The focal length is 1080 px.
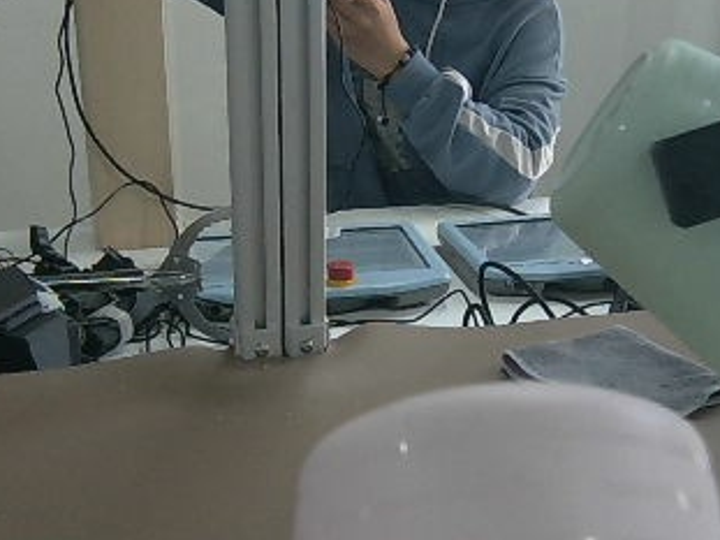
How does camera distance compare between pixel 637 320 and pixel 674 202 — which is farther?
pixel 637 320

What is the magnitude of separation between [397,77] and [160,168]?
0.308 meters

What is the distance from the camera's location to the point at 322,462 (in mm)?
135

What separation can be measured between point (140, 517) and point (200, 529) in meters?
0.035

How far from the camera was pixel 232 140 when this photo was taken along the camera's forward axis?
2.407ft

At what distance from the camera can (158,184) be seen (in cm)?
133.6

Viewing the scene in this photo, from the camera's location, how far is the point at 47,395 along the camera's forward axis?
0.736 m

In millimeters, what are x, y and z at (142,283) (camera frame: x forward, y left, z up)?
(1084, 213, -14)

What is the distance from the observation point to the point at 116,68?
4.228ft

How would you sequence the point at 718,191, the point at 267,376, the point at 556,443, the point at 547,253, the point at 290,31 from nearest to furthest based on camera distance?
the point at 556,443
the point at 718,191
the point at 290,31
the point at 267,376
the point at 547,253

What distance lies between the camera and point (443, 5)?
148.7 cm

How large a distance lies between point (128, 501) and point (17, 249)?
79.4 cm

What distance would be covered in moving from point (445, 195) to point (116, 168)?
46.1cm

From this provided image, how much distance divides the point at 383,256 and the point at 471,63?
0.386m

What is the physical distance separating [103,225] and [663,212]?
1058 millimetres

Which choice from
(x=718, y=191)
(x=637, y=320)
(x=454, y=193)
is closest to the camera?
(x=718, y=191)

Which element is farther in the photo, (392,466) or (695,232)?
(695,232)

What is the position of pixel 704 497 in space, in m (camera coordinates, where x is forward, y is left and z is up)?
(0.128, -0.042, -0.028)

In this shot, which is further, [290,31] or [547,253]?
[547,253]

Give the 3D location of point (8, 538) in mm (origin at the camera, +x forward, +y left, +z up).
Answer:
(573, 183, -141)

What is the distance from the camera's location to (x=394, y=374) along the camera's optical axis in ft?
2.509

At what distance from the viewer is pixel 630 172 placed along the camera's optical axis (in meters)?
0.348

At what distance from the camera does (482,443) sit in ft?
0.404
